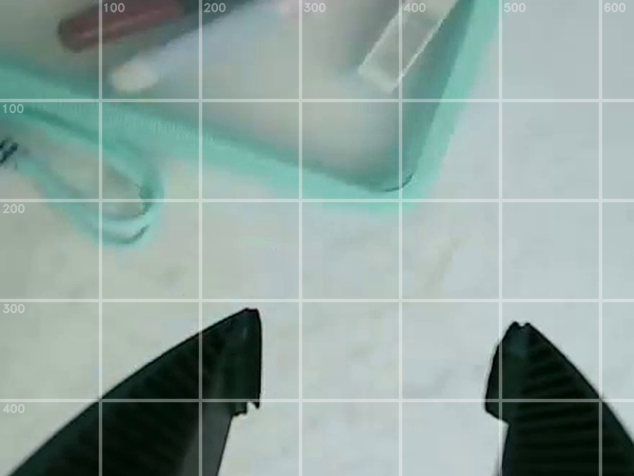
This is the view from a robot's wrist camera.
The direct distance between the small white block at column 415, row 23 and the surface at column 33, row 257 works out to 0.167 m.
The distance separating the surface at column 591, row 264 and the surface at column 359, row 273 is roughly 0.102 m.
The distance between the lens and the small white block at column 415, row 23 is 0.250 m.
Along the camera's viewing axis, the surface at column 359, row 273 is 0.265 m out.
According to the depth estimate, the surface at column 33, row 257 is 0.233 m from the camera.
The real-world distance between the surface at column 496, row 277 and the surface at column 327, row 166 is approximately 0.087 m.
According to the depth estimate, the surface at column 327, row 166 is 0.253 m from the camera.
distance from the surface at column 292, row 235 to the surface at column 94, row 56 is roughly 0.099 m
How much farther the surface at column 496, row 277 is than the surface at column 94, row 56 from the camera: 0.049 m.
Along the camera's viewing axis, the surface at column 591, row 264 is 0.288 m out.
